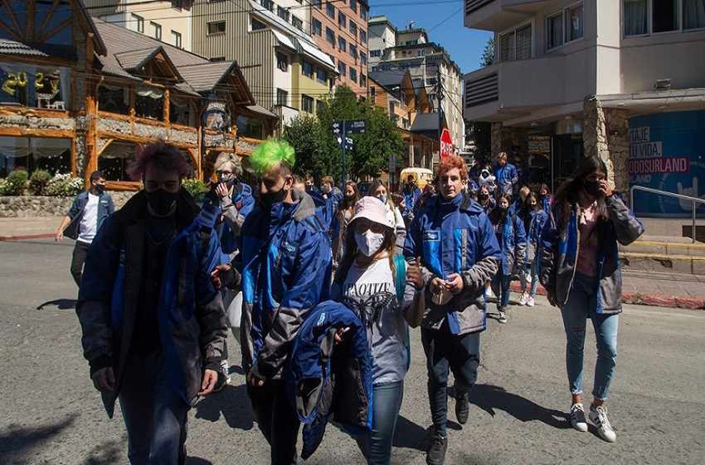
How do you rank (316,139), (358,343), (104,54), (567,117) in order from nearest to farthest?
(358,343) < (567,117) < (104,54) < (316,139)

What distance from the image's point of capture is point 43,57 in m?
26.3

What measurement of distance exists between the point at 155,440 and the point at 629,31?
1580 centimetres

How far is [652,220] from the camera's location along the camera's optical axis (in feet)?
47.3

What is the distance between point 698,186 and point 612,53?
408 cm

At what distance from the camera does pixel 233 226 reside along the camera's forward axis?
4.59 m

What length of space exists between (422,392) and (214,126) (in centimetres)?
3215

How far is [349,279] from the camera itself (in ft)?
10.2

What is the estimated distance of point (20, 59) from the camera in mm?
25766

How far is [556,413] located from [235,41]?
144 feet

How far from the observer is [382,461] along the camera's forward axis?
2.85 m

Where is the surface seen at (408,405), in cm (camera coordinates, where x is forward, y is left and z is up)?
(450, -45, -139)

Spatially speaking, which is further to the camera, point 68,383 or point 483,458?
point 68,383

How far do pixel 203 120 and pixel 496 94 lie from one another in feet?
71.8

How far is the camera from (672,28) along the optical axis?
47.1 feet

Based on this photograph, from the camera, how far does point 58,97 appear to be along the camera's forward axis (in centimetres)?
2709

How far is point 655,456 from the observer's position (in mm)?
3648

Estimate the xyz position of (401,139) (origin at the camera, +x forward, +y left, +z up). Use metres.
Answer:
(43.12, -3.79, 7.15)

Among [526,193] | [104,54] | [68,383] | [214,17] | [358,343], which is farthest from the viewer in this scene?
[214,17]

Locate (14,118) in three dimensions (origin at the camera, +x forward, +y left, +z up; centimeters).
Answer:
(2583, 1561, 524)

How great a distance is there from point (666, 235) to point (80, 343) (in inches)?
531

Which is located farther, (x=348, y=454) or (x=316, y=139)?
(x=316, y=139)
